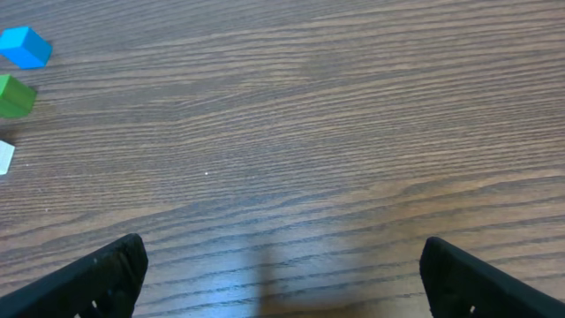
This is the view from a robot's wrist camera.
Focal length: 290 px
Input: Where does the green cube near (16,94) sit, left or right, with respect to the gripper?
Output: left
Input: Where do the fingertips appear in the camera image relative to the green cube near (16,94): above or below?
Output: Below
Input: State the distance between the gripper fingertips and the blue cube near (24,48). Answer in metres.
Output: 0.330
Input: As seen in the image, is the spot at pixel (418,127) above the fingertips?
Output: Yes
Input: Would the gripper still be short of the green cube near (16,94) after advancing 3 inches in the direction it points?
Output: Yes
